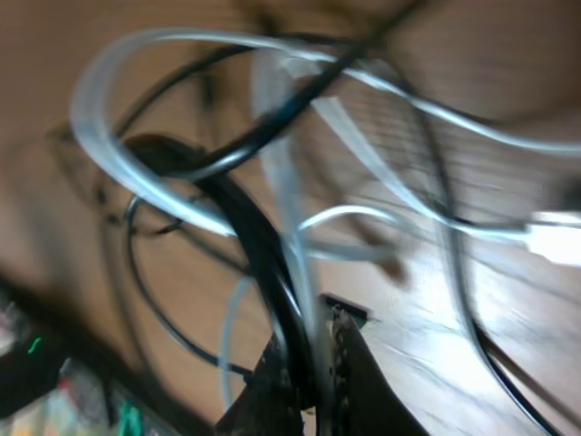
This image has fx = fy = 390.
**Question:** What's the distance to the spot at column 91, row 72 from the camera position?
A. 135 mm
B. 261 mm
**Answer:** B. 261 mm

**Question:** What's the camera's distance to the spot at column 122, row 229?
A. 300 mm
B. 479 mm
C. 765 mm
**Answer:** A. 300 mm

**Question:** Distance from the spot at column 122, row 229 to the spot at column 502, row 227?
A. 259 mm
B. 600 mm
C. 394 mm
D. 914 mm
**Answer:** A. 259 mm

